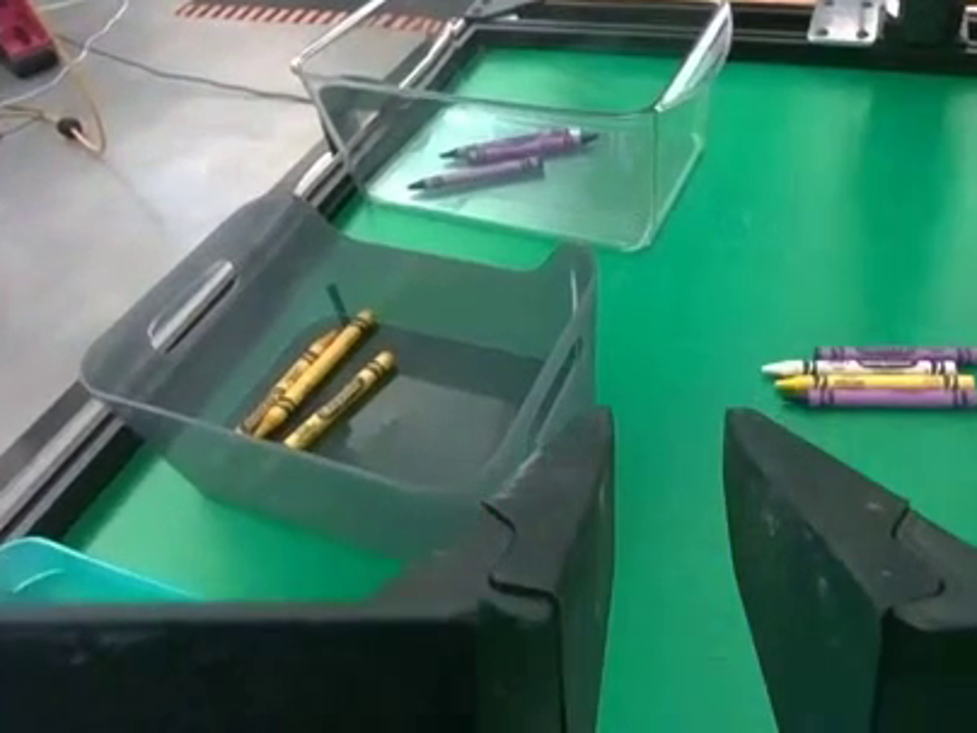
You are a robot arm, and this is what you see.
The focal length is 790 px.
**Does pushing the gripper 41 centimeters ahead make its fingertips overshoot the yellow crayon at <380, 366>? Answer yes or no.**
yes

**With respect to the camera, is the purple crayon at <557, 141> moved farther or closer when it's brought to the teal bin at <30, 574>?**
closer

**Seen in this image, does the gripper lie right or left of the teal bin at <30, 574>?**
right

**Moving the teal bin at <30, 574> horizontally to reach the yellow crayon at <380, 366>: right or left?**
right

**up or down in the image to move the gripper away from the teal bin at <30, 574>?**
up

